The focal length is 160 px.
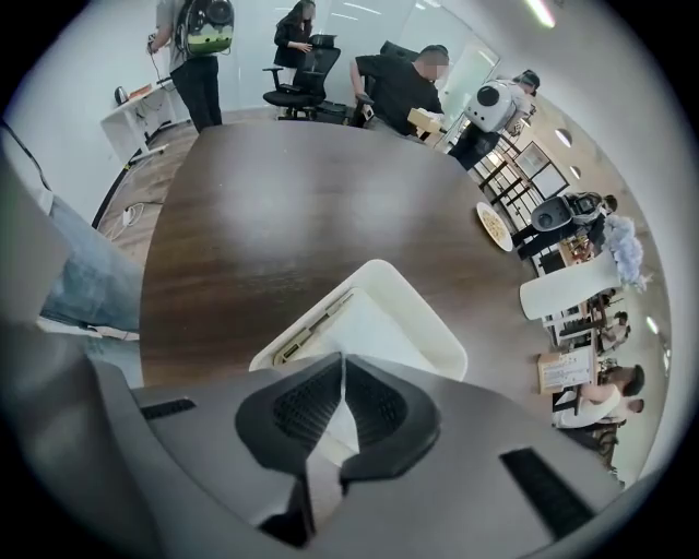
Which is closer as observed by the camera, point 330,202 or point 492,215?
point 330,202

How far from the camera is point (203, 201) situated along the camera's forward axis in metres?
0.179

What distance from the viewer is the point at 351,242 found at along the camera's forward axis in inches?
8.49

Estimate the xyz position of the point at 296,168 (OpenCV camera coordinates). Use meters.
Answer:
(-0.085, -0.181, 0.243)

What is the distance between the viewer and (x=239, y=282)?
160 millimetres

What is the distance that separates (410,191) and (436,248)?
13.1cm

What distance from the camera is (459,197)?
0.354 meters

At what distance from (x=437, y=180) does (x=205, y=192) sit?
48.1cm

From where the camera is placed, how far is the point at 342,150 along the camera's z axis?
0.973ft

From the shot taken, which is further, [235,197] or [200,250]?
[235,197]

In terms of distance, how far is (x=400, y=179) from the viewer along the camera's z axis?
305mm

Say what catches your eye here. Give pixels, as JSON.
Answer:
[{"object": "white tissue", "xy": [331, 435]}, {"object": "white holder", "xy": [431, 341]}]

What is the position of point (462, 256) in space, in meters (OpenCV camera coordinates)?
(0.215, -0.038, 0.271)

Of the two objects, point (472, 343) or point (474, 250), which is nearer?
point (472, 343)

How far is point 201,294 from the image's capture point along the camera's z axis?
143 millimetres

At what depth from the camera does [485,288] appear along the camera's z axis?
0.856ft

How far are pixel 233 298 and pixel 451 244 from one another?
0.346m

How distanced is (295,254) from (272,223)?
55 millimetres
